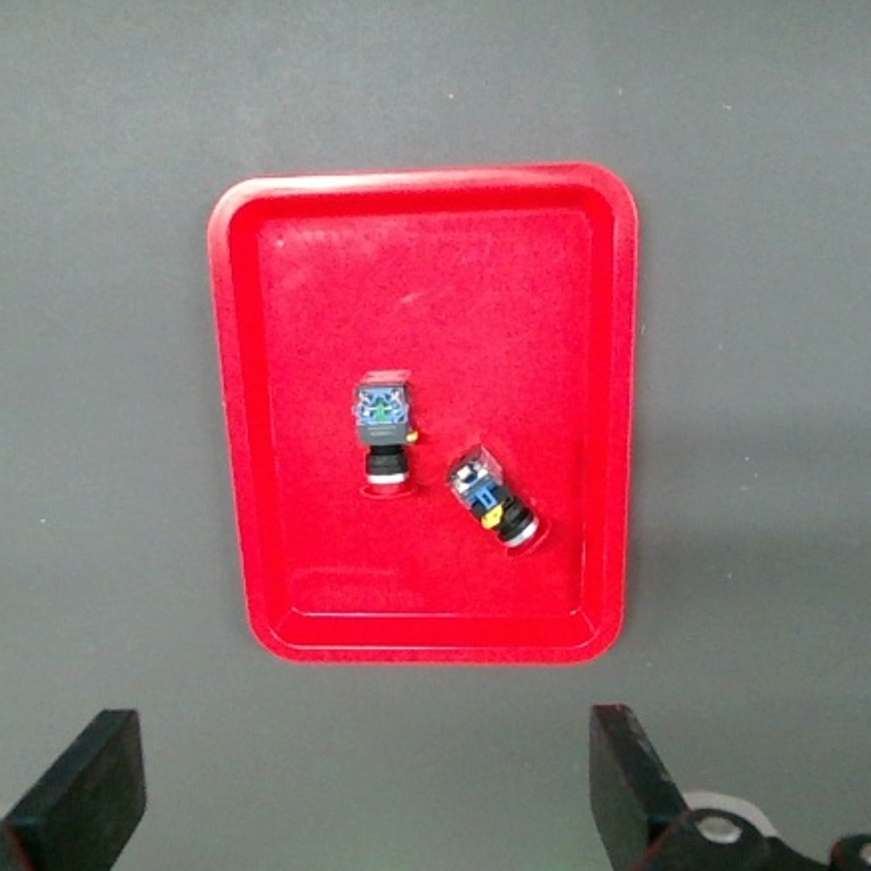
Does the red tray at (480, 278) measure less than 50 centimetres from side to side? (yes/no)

Yes.

